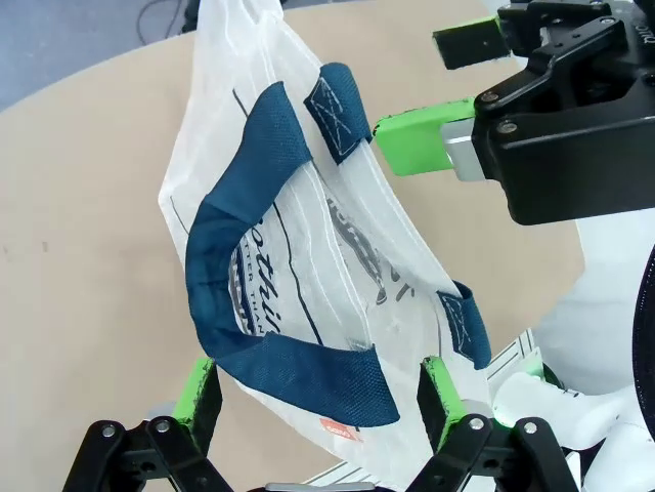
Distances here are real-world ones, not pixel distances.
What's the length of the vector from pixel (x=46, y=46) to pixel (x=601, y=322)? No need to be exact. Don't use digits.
two hundred four centimetres
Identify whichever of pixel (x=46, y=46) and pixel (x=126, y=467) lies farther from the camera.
pixel (x=46, y=46)
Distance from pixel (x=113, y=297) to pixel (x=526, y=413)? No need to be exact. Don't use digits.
eighty centimetres
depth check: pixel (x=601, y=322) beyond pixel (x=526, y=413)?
yes
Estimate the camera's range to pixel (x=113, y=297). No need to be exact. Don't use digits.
thirty-six centimetres
